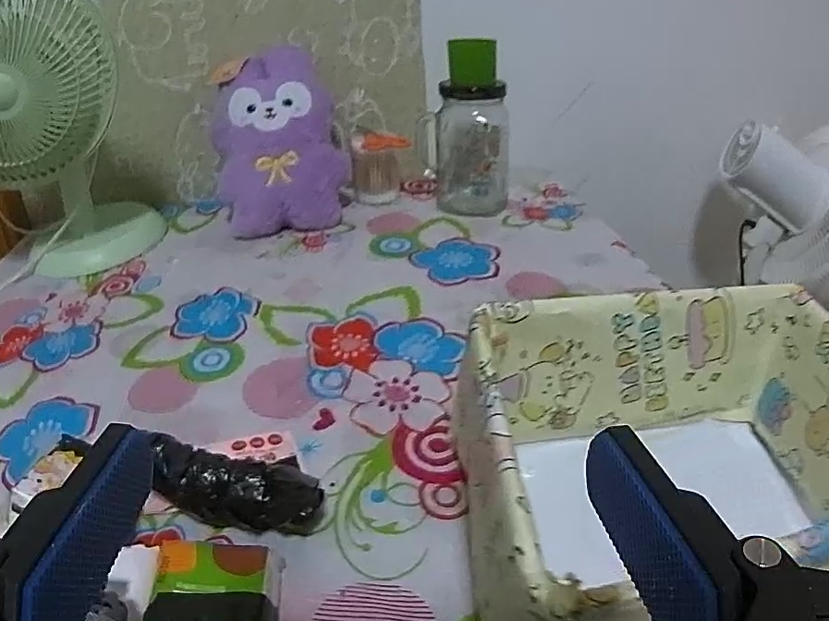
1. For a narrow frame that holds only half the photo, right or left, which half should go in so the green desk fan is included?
left
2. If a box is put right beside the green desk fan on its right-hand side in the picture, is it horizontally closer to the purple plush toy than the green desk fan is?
yes
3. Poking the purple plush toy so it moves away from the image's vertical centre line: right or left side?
right
